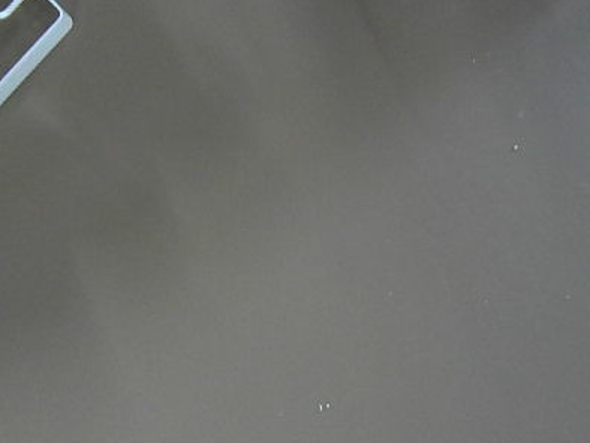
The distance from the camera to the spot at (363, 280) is 14.6 in.
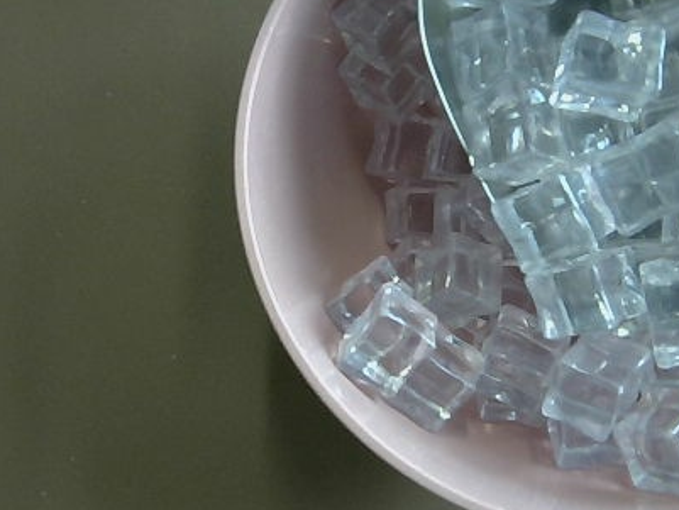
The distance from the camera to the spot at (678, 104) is 8.4 in.
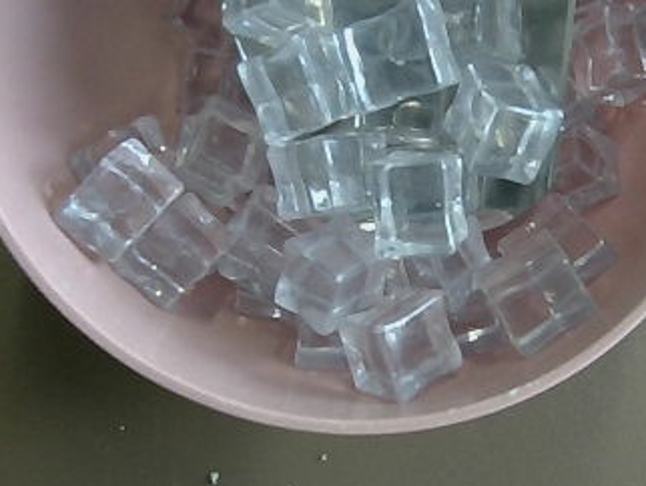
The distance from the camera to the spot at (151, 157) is 10.2 in.
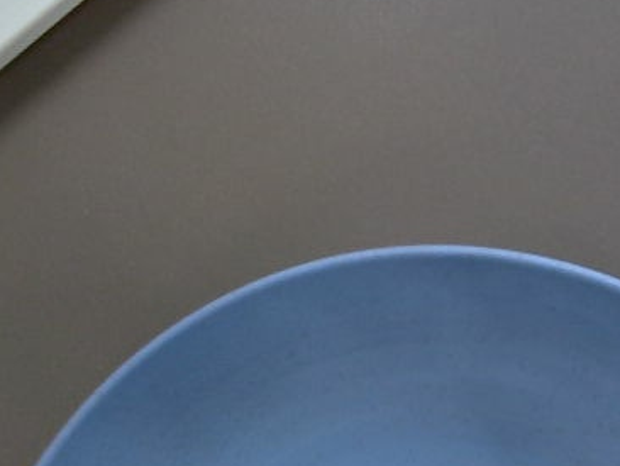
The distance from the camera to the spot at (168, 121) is 9.3 in.
